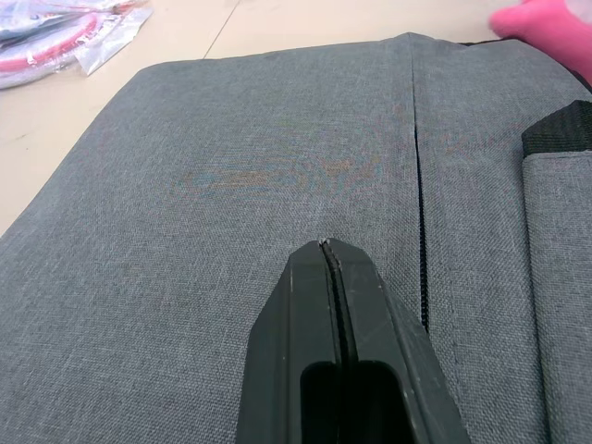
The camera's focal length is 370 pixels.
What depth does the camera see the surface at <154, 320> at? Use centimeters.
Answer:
10.1 cm
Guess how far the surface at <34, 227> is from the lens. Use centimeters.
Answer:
13.4 cm
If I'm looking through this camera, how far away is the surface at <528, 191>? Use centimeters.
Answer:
10.7 cm
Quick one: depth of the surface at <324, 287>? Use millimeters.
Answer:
71 mm
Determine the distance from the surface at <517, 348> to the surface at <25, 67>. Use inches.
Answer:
19.6 in
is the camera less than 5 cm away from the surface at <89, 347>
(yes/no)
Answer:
no
